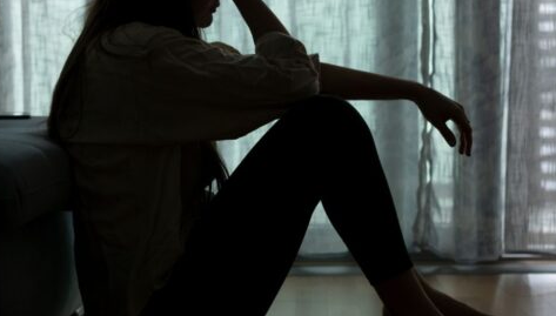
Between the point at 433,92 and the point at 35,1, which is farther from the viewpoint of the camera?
the point at 35,1

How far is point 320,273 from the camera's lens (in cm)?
267

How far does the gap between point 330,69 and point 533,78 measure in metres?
1.07

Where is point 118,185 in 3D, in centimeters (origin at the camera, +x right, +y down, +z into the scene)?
(-25, 4, 155)

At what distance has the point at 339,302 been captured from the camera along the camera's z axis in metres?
2.29

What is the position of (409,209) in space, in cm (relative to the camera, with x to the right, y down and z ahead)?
(37, 14, 278)

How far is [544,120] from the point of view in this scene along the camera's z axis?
2.72m

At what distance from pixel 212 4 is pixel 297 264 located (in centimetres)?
120

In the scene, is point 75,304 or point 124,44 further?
point 75,304

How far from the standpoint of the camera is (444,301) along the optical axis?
187cm

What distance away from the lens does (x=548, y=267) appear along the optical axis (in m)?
2.70

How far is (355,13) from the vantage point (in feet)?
9.00

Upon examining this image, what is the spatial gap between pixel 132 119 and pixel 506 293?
48.5 inches

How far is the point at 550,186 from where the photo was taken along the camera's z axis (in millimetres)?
2730

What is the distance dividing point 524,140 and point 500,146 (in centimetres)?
7

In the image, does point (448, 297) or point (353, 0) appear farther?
point (353, 0)

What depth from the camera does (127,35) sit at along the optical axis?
1.53 meters

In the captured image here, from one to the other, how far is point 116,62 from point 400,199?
1399mm

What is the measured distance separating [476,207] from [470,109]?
0.88 feet

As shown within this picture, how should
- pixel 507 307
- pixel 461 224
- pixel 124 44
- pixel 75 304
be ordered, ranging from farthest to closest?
pixel 461 224 → pixel 507 307 → pixel 75 304 → pixel 124 44

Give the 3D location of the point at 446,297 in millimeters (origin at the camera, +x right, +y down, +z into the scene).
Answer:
(318, 265, 1879)

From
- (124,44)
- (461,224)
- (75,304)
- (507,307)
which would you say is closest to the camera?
(124,44)

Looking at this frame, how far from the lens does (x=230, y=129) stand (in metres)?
1.51
